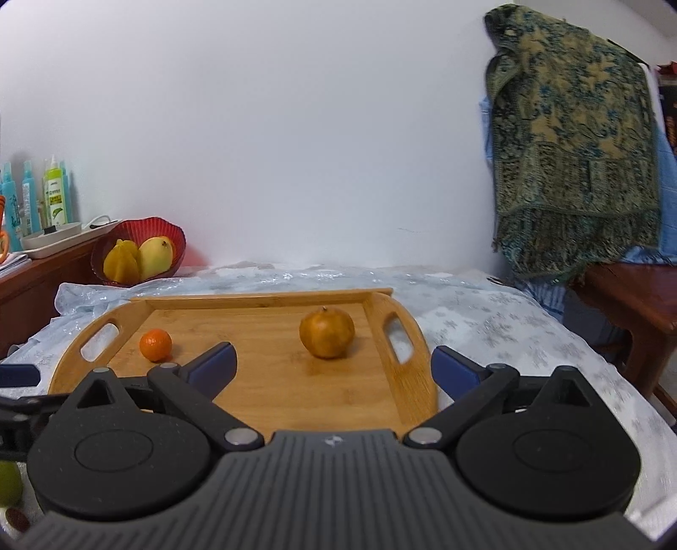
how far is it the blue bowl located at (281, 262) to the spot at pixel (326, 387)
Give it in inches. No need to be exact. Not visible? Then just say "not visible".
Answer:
not visible
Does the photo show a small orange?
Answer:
yep
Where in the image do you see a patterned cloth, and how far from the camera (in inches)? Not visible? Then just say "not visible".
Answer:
(571, 148), 21 in
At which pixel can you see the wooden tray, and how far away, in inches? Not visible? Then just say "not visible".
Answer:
(271, 393), 10 in
